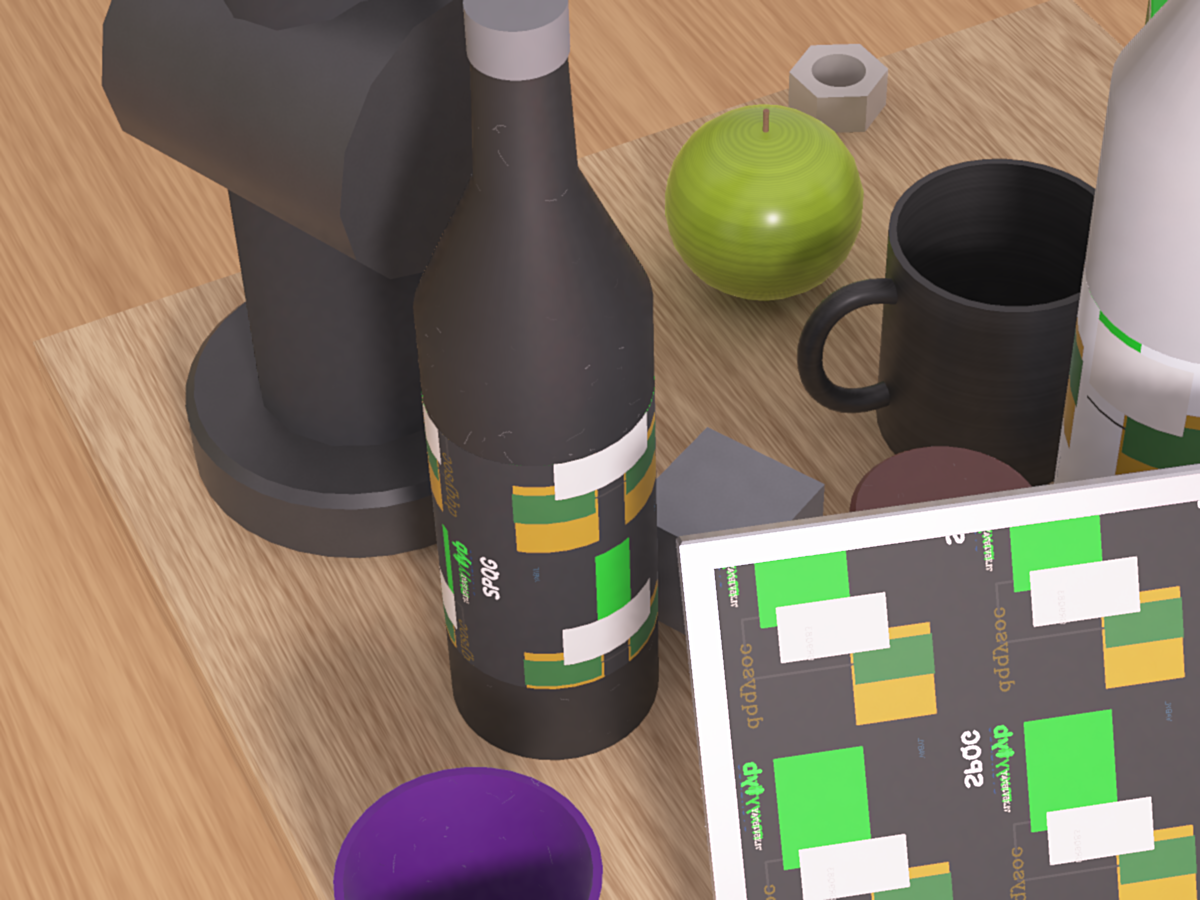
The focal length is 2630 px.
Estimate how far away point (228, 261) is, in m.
2.150
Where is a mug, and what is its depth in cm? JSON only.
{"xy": [962, 344], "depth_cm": 97.2}
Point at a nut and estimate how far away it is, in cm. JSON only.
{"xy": [839, 86], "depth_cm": 120.3}
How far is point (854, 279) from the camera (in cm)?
111.3
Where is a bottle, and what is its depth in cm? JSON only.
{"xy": [539, 416], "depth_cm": 81.5}
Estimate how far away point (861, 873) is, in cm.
79.8
